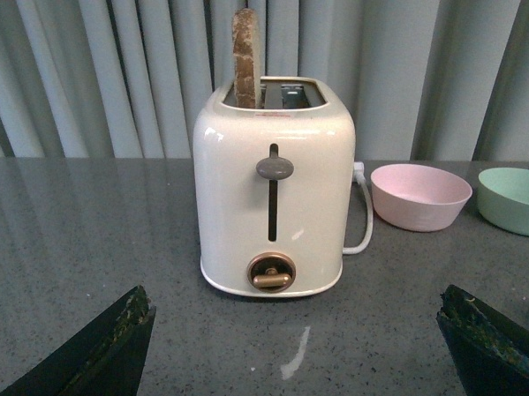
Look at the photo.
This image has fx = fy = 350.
In the pointing direction, the distance still to close between the jaws and the cream toaster at pixel (274, 163) is 13.6 centimetres.
